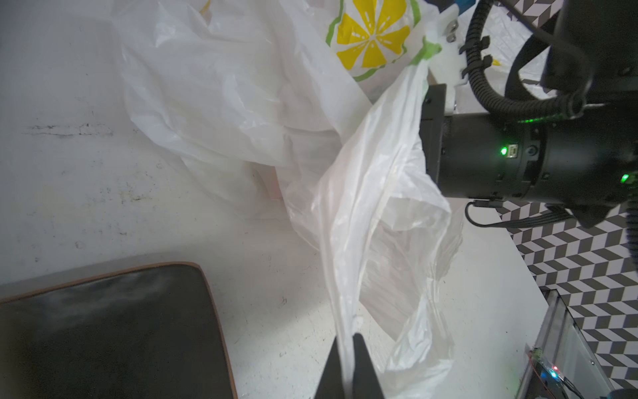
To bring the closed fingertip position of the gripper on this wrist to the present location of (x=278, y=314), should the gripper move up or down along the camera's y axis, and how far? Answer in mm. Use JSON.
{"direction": "down", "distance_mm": 26}

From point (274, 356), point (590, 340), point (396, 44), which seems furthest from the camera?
point (590, 340)

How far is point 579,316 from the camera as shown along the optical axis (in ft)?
1.602

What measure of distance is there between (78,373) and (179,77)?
0.146 metres

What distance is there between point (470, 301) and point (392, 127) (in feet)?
1.110

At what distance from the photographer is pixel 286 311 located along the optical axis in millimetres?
189

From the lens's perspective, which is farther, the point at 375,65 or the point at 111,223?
the point at 111,223

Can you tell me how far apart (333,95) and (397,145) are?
0.035 meters

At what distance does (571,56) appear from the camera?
110 millimetres

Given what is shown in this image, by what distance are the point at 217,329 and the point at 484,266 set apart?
0.412 m

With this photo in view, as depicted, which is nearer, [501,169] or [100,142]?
[501,169]

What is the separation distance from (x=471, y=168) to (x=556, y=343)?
19.37 inches

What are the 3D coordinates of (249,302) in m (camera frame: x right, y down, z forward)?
(-0.072, 0.064, 0.176)

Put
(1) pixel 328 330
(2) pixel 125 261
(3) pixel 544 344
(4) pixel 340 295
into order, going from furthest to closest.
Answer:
(3) pixel 544 344
(1) pixel 328 330
(2) pixel 125 261
(4) pixel 340 295

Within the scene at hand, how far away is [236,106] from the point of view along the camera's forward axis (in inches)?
4.44

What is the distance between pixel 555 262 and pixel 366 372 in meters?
0.636

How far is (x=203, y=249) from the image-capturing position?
0.562 feet

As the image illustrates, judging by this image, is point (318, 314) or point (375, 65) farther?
point (318, 314)

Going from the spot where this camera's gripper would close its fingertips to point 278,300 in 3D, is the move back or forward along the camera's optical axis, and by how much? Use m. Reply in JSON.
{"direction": "forward", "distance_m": 0.094}

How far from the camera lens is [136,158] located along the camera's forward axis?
0.169 metres

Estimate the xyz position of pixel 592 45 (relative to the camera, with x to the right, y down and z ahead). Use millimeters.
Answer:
(119, -77, 106)

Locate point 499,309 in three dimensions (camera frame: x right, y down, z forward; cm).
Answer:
(25.8, 14.1, 36.4)

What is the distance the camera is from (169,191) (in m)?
0.173

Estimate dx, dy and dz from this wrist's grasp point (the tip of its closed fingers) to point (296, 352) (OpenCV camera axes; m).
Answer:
(-0.035, 0.053, 0.087)

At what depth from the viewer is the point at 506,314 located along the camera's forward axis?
36.8 cm

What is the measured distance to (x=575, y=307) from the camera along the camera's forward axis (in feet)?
1.605

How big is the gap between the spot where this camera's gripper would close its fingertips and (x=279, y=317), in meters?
0.106
